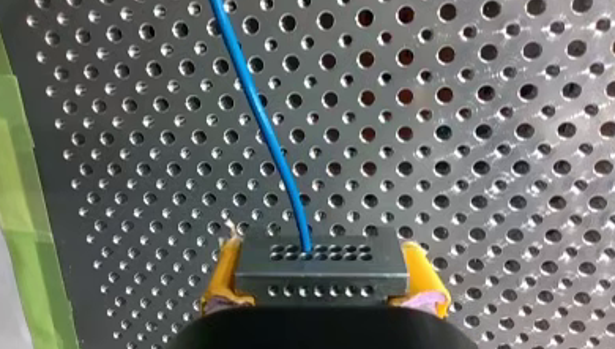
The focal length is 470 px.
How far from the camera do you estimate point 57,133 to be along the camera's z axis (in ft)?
0.992

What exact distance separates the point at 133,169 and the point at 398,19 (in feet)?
0.598

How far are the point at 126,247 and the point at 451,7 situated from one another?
0.819 feet

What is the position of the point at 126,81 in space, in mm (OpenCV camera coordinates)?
(-105, -54, 280)

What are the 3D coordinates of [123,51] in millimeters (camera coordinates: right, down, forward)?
(-104, -70, 274)

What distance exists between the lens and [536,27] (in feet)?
0.752

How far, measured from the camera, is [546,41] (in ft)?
0.756

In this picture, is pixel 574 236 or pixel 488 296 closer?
pixel 574 236

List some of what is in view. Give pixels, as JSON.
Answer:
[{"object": "dark connector", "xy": [320, 259]}]

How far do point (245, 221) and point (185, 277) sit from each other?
0.064 meters

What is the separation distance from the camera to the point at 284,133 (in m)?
0.273

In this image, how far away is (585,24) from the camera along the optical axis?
0.736 feet

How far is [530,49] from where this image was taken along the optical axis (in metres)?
0.235

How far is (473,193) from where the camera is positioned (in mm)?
263

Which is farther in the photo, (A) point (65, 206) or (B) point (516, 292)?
(A) point (65, 206)

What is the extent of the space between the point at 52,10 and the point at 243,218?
0.161 meters

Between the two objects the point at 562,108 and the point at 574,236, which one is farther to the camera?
the point at 574,236

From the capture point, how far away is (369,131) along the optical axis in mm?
267
